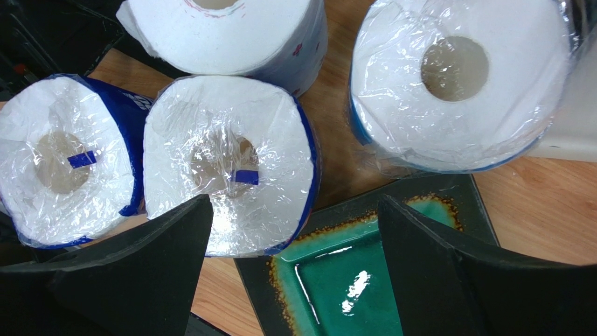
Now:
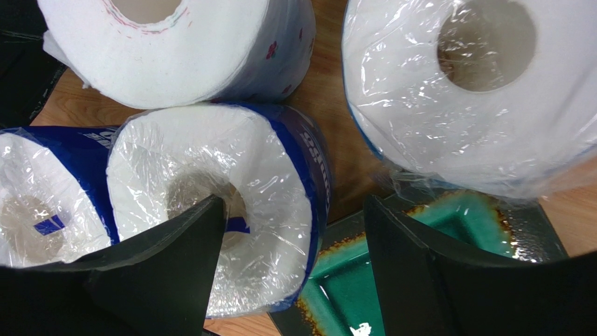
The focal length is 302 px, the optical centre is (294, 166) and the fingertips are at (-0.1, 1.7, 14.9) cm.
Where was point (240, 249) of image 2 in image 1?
[247, 198]
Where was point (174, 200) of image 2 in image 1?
[198, 150]
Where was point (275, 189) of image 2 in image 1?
[285, 150]
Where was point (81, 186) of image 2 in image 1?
[119, 130]
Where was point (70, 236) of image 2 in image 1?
[98, 171]
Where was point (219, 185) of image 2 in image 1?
[238, 142]
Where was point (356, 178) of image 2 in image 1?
[341, 177]
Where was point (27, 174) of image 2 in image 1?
[73, 113]
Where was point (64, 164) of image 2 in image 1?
[108, 109]
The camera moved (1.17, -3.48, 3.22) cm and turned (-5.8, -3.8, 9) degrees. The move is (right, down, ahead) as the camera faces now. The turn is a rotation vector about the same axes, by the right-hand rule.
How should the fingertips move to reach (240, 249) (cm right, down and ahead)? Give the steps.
In image 1: (247, 198)
Lens distortion: small
Without the rotation = (247, 198) rotated by (5.8, 3.8, -9) degrees = (271, 173)
Disparity in y = 173 - 249 = -76 px
Pixels from centre = 173 - 166 = 7 px
Depth = (focal length · move down - pixels from centre · move ahead) / disparity = (302 · (-3.48) - 7 · 3.22) / (-76) = (-1050.96 - 22.54) / (-76) = -1073.5 / (-76) = 14.1 cm
Right of the camera = (x - centre x) · depth / focal length = (240 - 294) · 14.1 / 302 = -2.5 cm
Down from the camera = (y - centre y) · depth / focal length = (249 - 166) · 14.1 / 302 = 3.9 cm
From the fingertips = (right, down, depth) - fingertips = (-2.5, 3.9, 14.1) - (-0.1, 1.7, 14.9) = (-2.4, 2.2, -0.8) cm
Would closing now pinch that exact spot? maybe
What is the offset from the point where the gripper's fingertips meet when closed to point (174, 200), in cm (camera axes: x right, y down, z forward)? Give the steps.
In image 1: (198, 150)
Lens distortion: small
Without the rotation = (198, 150) rotated by (5.8, 3.8, -9) degrees = (215, 133)
Disparity in y = 133 - 200 = -67 px
Pixels from centre = 133 - 166 = -33 px
Depth = (focal length · move down - pixels from centre · move ahead) / disparity = (302 · (-3.48) - (-33) · 3.22) / (-67) = (-1050.96 - (-106.26)) / (-67) = -944.7 / (-67) = 14.1 cm
Right of the camera = (x - centre x) · depth / focal length = (174 - 294) · 14.1 / 302 = -5.6 cm
Down from the camera = (y - centre y) · depth / focal length = (200 - 166) · 14.1 / 302 = 1.6 cm
From the fingertips = (right, down, depth) - fingertips = (-5.6, 1.6, 14.1) - (-0.1, 1.7, 14.9) = (-5.5, -0.1, -0.8) cm
Would closing now pinch that exact spot? no
